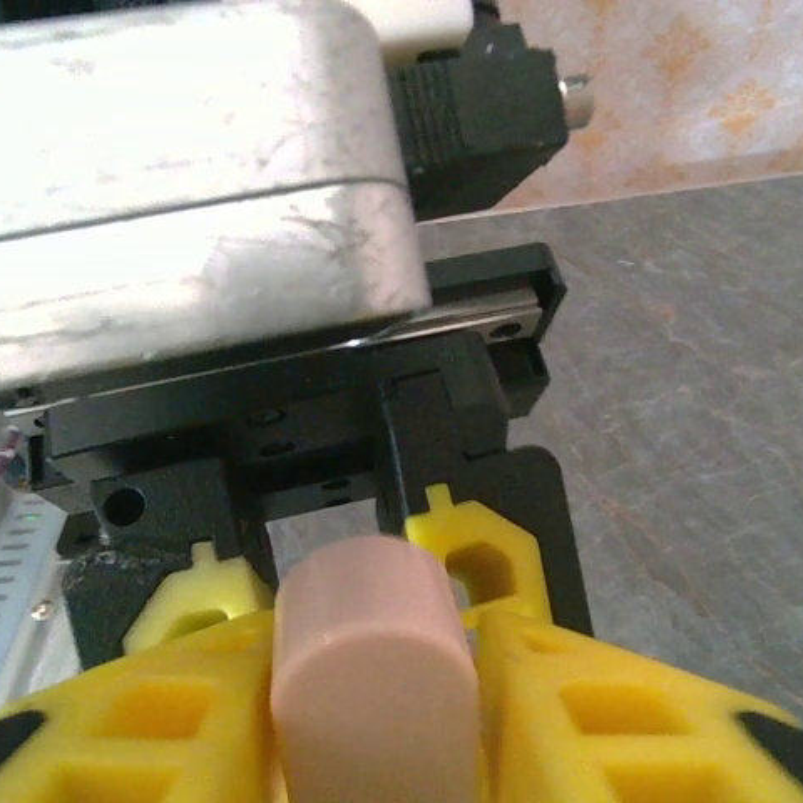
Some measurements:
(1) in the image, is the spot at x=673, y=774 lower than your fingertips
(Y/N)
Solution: Y
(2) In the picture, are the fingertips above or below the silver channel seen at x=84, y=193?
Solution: below
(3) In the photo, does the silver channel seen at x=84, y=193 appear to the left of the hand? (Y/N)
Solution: Y
